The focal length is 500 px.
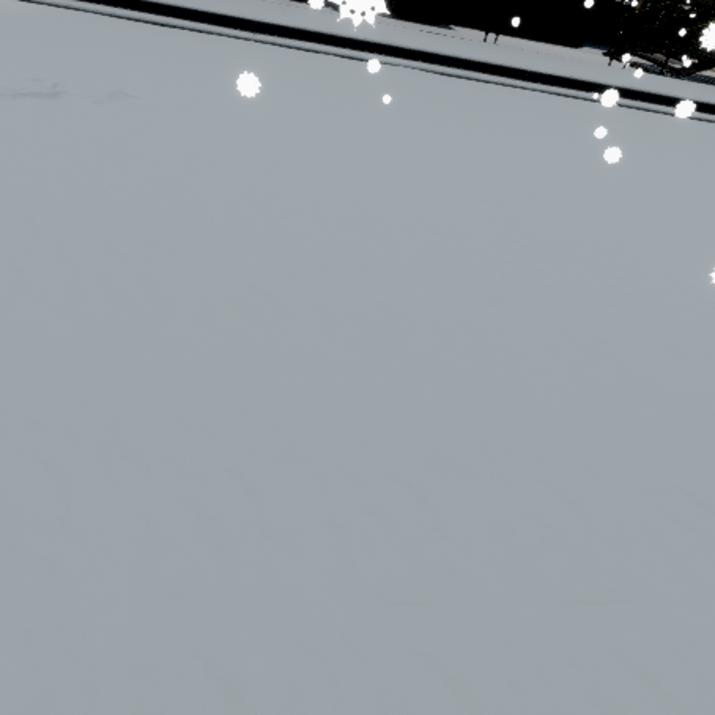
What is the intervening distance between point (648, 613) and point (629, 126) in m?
8.62

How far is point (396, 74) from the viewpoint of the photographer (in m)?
8.20

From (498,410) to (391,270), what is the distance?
49.3 inches

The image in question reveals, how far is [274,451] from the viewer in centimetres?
201

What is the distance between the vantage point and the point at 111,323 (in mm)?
2414

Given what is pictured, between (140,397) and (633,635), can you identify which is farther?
(140,397)

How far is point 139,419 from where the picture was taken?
6.58ft

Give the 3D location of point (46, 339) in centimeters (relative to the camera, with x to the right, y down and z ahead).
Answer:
(-140, -8, 225)

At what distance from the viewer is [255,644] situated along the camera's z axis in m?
1.47

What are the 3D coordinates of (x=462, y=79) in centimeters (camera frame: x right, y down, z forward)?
(186, -495, 888)

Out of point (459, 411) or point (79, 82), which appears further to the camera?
point (79, 82)

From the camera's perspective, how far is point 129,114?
463 centimetres

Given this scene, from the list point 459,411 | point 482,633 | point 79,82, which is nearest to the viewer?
point 482,633

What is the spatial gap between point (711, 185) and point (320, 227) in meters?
5.51

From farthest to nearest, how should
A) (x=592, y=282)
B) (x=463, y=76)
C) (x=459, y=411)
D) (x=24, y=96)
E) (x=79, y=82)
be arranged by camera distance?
(x=463, y=76), (x=79, y=82), (x=24, y=96), (x=592, y=282), (x=459, y=411)

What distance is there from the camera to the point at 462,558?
180 centimetres

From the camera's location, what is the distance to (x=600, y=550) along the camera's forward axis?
192 centimetres

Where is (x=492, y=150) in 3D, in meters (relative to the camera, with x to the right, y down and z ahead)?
(1.55, -2.39, 5.77)

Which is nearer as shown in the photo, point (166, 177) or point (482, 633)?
point (482, 633)

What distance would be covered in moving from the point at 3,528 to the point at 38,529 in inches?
4.2

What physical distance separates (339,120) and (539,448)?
4.67 m

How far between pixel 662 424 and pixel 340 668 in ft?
6.55

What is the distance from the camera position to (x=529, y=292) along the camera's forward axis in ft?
11.0
